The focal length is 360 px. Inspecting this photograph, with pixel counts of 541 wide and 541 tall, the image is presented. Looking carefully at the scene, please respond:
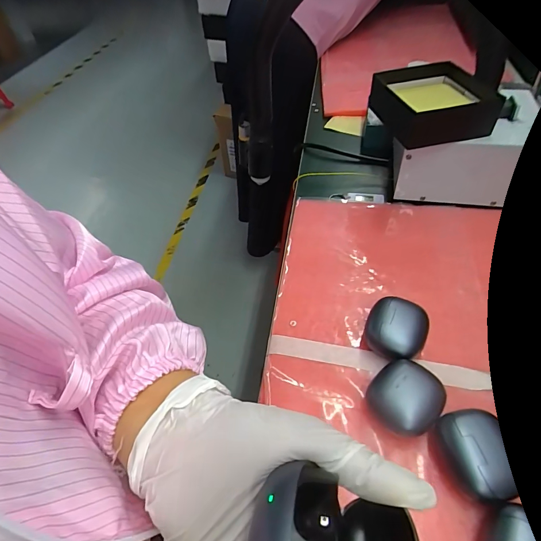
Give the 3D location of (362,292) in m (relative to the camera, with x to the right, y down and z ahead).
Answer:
(0.093, 0.022, 0.362)

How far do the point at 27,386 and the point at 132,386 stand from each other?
0.048 metres

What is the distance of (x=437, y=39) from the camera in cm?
82.3

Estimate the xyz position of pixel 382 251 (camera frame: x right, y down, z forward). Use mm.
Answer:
(128, -21, 408)

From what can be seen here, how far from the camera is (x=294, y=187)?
0.524m

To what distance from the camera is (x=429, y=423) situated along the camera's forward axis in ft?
0.859

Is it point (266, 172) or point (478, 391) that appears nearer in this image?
point (478, 391)

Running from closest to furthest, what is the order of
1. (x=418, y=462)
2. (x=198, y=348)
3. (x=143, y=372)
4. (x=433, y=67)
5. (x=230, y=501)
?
1. (x=230, y=501)
2. (x=143, y=372)
3. (x=198, y=348)
4. (x=418, y=462)
5. (x=433, y=67)

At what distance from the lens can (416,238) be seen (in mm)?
417

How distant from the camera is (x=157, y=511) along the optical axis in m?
0.159

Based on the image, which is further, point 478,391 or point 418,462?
point 478,391

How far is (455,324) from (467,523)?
155 mm

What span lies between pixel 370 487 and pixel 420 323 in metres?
0.185

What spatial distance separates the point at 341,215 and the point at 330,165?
0.435ft

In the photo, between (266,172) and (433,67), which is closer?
(433,67)

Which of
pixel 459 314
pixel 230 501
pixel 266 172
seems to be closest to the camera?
pixel 230 501

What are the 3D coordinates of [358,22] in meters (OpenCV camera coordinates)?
(0.210, -0.591, 0.847)

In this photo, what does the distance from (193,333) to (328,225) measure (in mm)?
252

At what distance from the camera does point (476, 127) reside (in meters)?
0.364

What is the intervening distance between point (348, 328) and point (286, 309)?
2.49 inches

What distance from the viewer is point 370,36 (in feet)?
2.744

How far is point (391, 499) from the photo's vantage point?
0.151m

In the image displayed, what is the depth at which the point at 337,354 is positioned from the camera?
1.047ft
